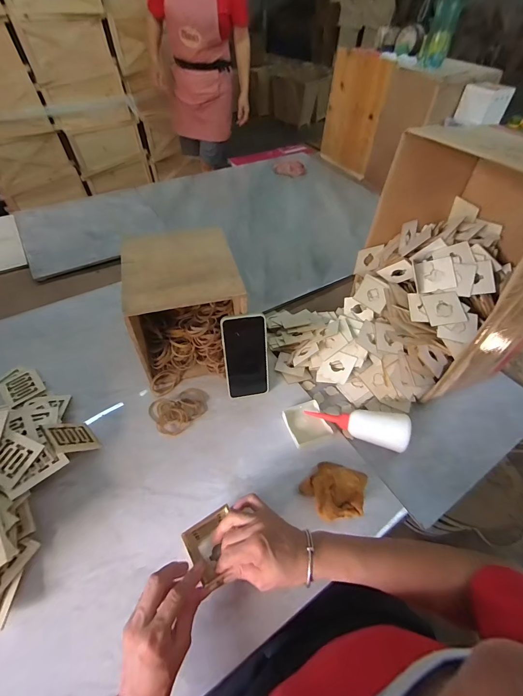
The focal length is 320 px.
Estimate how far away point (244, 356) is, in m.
0.589
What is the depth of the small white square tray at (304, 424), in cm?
59.1
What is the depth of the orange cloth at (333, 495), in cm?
49.8
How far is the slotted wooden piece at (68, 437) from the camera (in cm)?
53.7
